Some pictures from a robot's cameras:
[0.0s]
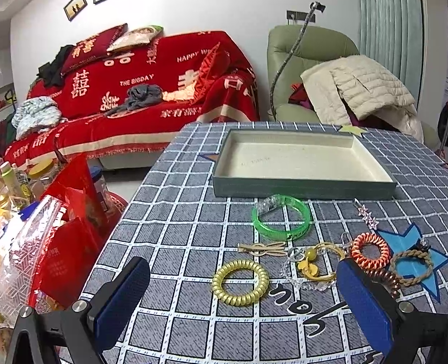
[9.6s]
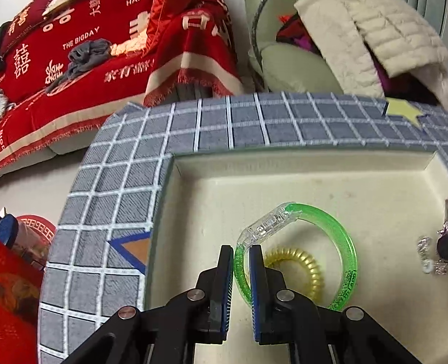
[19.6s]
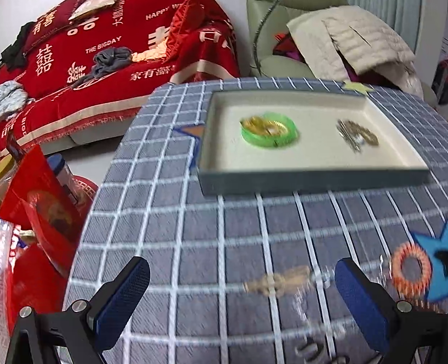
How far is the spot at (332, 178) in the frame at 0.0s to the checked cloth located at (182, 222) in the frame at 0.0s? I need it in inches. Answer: 10.1 inches
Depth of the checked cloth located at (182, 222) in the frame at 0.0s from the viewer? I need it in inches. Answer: 11.3 inches
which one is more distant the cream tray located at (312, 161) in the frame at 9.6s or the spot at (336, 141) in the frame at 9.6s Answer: the spot at (336, 141) in the frame at 9.6s
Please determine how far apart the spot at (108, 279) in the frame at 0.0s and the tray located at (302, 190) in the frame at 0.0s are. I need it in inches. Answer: 11.0 inches
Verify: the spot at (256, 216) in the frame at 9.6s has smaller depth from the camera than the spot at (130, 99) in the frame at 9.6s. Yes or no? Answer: yes
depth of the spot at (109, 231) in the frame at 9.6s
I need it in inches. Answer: 7.3 inches
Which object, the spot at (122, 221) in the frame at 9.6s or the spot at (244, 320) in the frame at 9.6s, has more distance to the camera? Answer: the spot at (122, 221) in the frame at 9.6s
